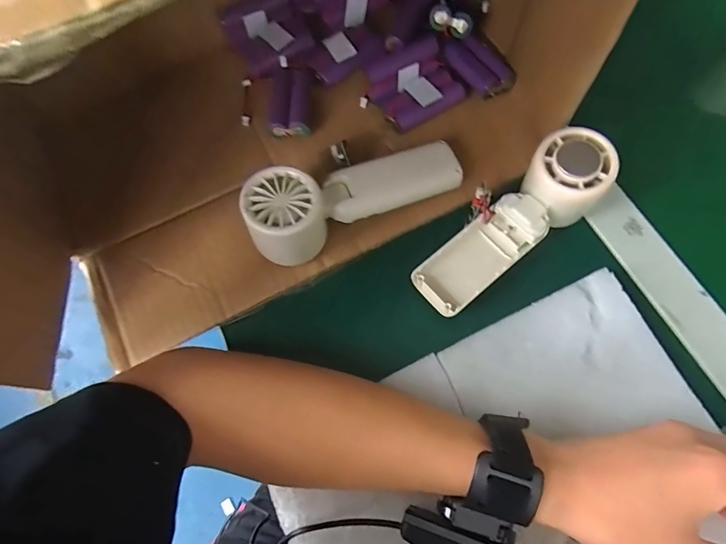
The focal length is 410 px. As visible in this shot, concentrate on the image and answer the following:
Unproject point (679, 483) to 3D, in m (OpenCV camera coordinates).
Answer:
(0.155, 0.103, 0.190)

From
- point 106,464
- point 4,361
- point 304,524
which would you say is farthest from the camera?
point 4,361

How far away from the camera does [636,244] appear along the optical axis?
0.32 m

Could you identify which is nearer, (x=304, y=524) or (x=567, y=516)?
(x=567, y=516)

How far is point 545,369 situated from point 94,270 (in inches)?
14.06

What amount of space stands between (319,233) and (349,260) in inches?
1.32

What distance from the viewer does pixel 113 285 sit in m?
0.33

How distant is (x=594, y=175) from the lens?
0.28 m

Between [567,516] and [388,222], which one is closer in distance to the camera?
[567,516]

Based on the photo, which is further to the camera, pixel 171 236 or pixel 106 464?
pixel 171 236

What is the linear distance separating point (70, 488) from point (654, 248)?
394mm

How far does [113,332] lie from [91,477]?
0.530 feet

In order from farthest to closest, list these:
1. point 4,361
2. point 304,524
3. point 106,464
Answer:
point 4,361 → point 304,524 → point 106,464

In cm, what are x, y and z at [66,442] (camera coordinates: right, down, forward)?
(-12.9, 7.5, 17.9)

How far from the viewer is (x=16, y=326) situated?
0.995 ft

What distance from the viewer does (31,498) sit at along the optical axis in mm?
156

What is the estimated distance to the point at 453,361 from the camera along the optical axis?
0.935ft

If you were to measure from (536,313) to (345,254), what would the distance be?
0.492 feet

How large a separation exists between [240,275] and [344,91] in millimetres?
192

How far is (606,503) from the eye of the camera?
0.646 ft

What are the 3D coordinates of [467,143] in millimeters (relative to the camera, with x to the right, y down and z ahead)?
(90, -110, 351)

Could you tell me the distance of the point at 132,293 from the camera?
0.33 m

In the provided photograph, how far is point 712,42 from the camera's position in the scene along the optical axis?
41.0cm
